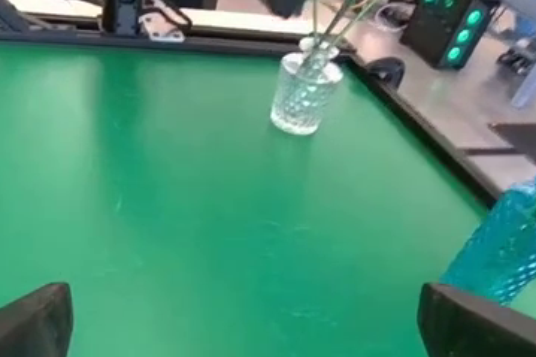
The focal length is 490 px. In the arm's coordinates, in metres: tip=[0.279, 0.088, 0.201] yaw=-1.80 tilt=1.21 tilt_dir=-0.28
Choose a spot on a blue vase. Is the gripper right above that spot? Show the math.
Blue vase: pixel (523, 235)
Going straight down, the gripper lands: below the image
Gap right in the image ≈ 0.245 m
Gap up in the image ≈ 0.191 m
Image right, in the arm's axes = (cos(yaw), sin(yaw)) = (cos(-1.80), sin(-1.80)) = (-0.227, -0.974)
Image up, in the arm's axes = (-sin(yaw), cos(yaw)) = (0.974, -0.227)
Move = gap right · image right + gap up · image up = 0.245 · (-0.227, -0.974) + 0.191 · (0.974, -0.227) = (0.130, -0.282) m
Goal = tip + move = (0.279, 0.088) + (0.130, -0.282) = (0.409, -0.194) m
Length of the move = √(0.130² + (-0.282)²) = 0.311 m
Lined up (within 0.02 m)? 0.311 ≥ 0.02, so no
